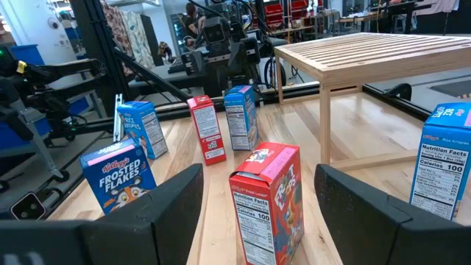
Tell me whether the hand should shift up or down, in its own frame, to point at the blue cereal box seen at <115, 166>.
Down.
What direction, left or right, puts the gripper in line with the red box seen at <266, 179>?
Right.
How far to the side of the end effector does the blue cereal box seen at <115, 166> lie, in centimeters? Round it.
16 centimeters to the left.
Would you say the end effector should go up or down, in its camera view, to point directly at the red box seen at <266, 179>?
Down.
